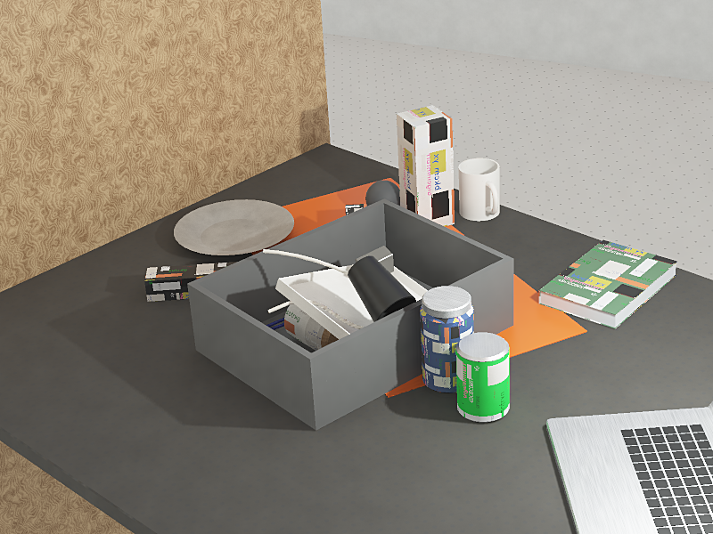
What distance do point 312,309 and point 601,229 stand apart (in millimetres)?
2174

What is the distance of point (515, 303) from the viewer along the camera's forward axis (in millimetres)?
2247

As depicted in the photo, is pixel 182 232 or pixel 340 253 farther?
pixel 182 232

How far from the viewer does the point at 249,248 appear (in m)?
2.444

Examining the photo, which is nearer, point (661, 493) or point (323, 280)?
point (661, 493)

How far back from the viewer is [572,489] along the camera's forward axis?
180.6 cm

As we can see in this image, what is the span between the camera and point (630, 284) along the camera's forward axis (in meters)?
2.227

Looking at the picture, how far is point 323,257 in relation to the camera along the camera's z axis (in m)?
2.273

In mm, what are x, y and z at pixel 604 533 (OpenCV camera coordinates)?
(308, 332, 1727)

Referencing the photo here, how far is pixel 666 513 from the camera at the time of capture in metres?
1.753

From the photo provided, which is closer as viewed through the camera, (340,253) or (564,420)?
(564,420)

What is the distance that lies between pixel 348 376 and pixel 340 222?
374 mm

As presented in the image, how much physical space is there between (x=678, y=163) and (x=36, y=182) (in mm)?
2615

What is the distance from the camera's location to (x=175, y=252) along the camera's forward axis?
2.466 m

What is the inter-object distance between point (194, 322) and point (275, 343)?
0.222 meters

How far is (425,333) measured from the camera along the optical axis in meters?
1.995

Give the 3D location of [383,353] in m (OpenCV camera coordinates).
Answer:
(0.039, 0.125, 2.008)
